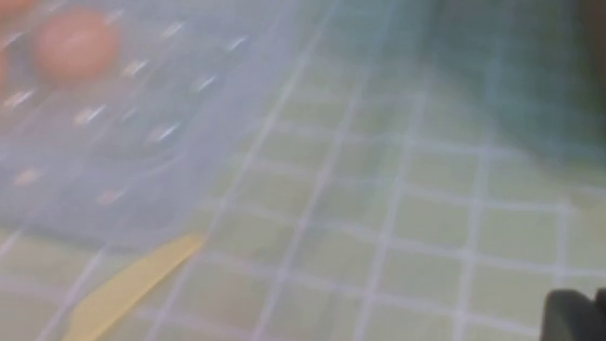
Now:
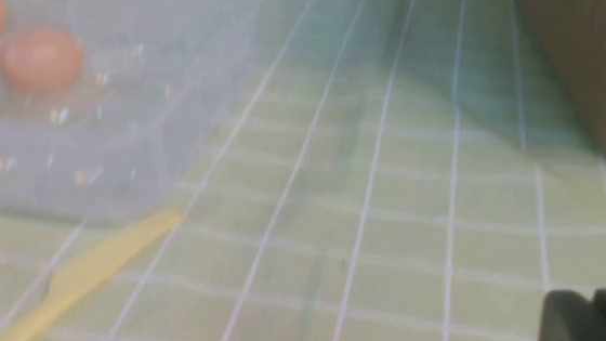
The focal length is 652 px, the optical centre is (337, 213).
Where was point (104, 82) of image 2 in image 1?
[133, 76]
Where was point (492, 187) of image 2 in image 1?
[518, 219]
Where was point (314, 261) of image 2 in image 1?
[329, 299]
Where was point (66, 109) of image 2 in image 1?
[92, 110]
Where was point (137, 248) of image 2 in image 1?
[158, 276]
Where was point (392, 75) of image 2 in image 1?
[429, 73]
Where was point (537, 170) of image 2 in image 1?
[566, 201]
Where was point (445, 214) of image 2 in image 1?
[465, 249]
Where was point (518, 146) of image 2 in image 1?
[551, 166]
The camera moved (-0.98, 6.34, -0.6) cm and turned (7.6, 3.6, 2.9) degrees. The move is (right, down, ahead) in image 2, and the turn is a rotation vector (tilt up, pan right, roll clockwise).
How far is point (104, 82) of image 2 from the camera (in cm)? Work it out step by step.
Same point in image 1: (133, 76)
Lens distortion: small
Without the rotation = (133, 76) rotated by (-7.6, -3.6, -2.9) degrees = (87, 174)
Parallax in y = 174 − 82 = 92 px
Pixels from centre = 174 − 213 = -39 px
Depth = (focal length × move down − pixels from centre × move ahead) / parallax = (652 × 6.34 − (-39) × (-0.6)) / 92 = (4133.68 − 23.4) / 92 = 4110.28 / 92 = 44.7 cm
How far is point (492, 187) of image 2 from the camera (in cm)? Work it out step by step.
Same point in image 1: (518, 219)
Lens distortion: small
Without the rotation = (518, 219) rotated by (-7.6, -3.6, -2.9) degrees = (478, 297)
Parallax in y = 297 − 187 = 110 px
Pixels from centre = 297 − 213 = 84 px
Depth = (focal length × move down − pixels from centre × move ahead) / parallax = (652 × 6.34 − 84 × (-0.6)) / 110 = (4133.68 − (-50.4)) / 110 = 4184.08 / 110 = 38.0 cm
